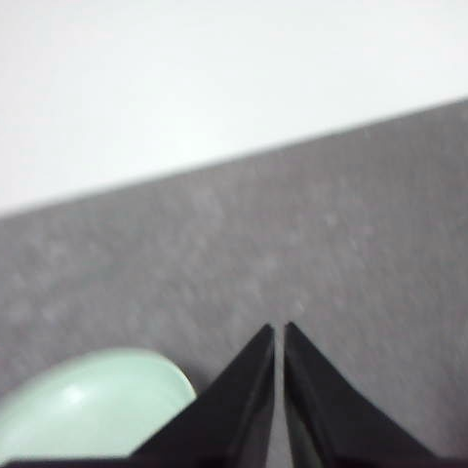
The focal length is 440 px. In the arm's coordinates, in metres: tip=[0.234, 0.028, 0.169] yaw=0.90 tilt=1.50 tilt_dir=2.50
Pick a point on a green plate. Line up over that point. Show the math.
Green plate: at (78, 410)
Spot straight below the gripper: below the image
Gap right in the image ≈ -0.204 m
Gap up in the image ≈ 0.147 m
Image right, in the arm's axes = (cos(yaw), sin(yaw)) = (cos(0.90), sin(0.90)) = (0.622, 0.783)
Image up, in the arm's axes = (-sin(yaw), cos(yaw)) = (-0.783, 0.622)
Move = gap right × image right + gap up × image up = -0.204 × (0.622, 0.783) + 0.147 × (-0.783, 0.622) = (-0.242, -0.068) m
Goal = tip + move = (0.234, 0.028) + (-0.242, -0.068) = (-0.008, -0.040) m
Distance to move = √((-0.242)² + (-0.068)²) = 0.251 m
Lined up already (within 0.02 m)? 0.251 ≥ 0.02, so no
